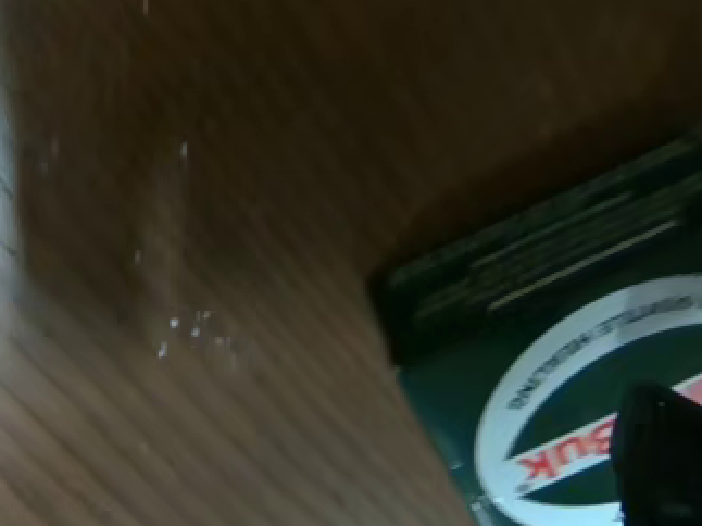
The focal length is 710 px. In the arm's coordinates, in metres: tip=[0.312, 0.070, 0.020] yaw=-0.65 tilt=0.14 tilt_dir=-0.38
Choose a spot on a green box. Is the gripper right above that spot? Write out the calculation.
Green box: at (635, 283)
Spot straight below the gripper: (232, 294)
Gap right in the picture ≈ 0.057 m
Gap up in the picture ≈ 0.014 m
Picture right, in the arm's axes = (cos(yaw), sin(yaw)) = (cos(-0.65), sin(-0.65)) = (0.796, -0.605)
Picture up, in the arm's axes = (-sin(yaw), cos(yaw)) = (0.605, 0.796)
Move = gap right × picture right + gap up × picture up = 0.057 × (0.796, -0.605) + 0.014 × (0.605, 0.796) = (0.054, -0.023) m
Goal = tip + move = (0.312, 0.070) + (0.054, -0.023) = (0.366, 0.047) m
Distance to move = √(0.054² + (-0.023)²) = 0.059 m
Lined up (within 0.02 m)? 0.059 ≥ 0.02, so no
